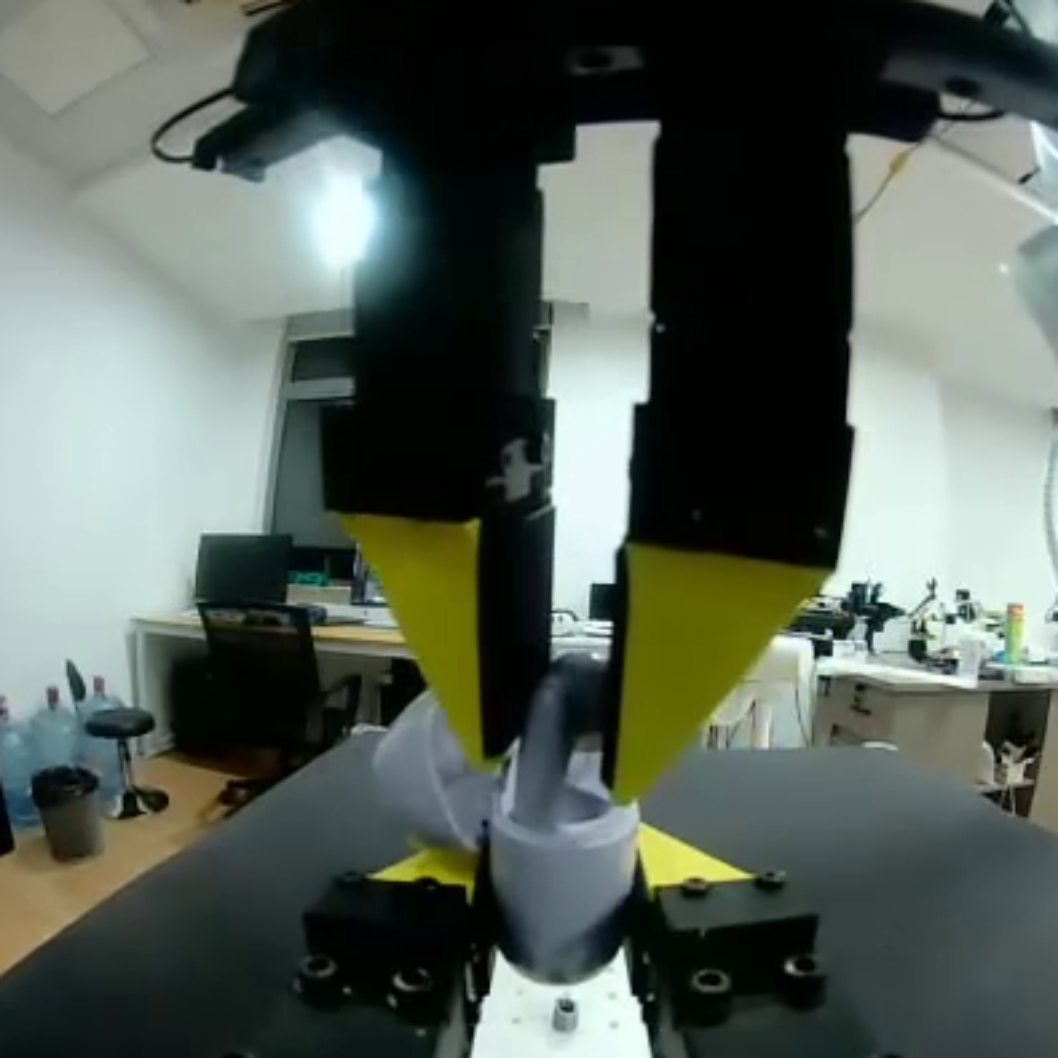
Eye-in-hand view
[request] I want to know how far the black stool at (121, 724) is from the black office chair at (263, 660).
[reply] about 68.7 cm
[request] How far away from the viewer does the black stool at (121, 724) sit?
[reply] about 158.7 cm
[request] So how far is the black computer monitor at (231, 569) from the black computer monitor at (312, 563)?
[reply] about 61.0 cm
